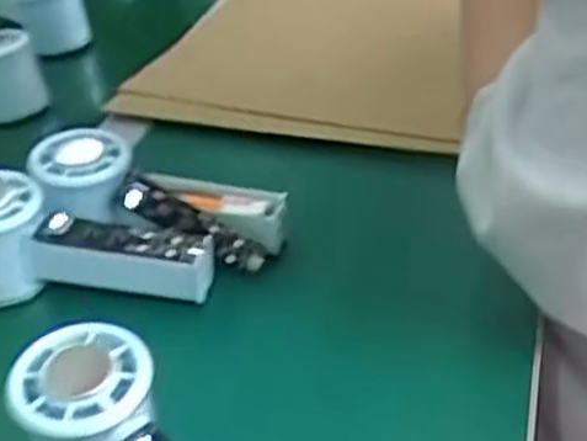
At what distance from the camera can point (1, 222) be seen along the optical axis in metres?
0.45

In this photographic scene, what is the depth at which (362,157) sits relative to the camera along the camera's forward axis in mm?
560

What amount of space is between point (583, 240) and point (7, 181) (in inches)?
12.25

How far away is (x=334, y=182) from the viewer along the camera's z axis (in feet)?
1.74

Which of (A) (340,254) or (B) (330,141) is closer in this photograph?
(A) (340,254)

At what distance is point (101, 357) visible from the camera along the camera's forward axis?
0.36m

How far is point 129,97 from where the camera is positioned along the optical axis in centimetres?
63.9

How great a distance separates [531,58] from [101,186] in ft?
0.81

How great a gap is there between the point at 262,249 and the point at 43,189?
128 millimetres

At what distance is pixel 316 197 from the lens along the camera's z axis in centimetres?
51.7

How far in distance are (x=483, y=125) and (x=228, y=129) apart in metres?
0.26

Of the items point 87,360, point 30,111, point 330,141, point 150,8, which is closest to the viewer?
point 87,360

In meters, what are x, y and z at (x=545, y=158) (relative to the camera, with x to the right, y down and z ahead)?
(0.108, -0.027, 0.354)

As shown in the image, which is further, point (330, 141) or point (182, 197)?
point (330, 141)

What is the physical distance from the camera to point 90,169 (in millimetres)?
481

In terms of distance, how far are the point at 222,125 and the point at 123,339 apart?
0.29 meters

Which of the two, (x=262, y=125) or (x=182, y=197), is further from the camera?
(x=262, y=125)

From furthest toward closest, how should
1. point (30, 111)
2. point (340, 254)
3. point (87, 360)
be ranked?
point (30, 111) → point (340, 254) → point (87, 360)

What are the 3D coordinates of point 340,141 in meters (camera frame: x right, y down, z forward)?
(0.032, -0.055, 0.575)

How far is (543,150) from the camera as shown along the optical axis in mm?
356

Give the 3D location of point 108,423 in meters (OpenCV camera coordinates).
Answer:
(-0.074, 0.081, 0.336)

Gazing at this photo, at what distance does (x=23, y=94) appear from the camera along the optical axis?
66.3 cm

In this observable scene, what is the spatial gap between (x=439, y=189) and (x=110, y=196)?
0.20 metres
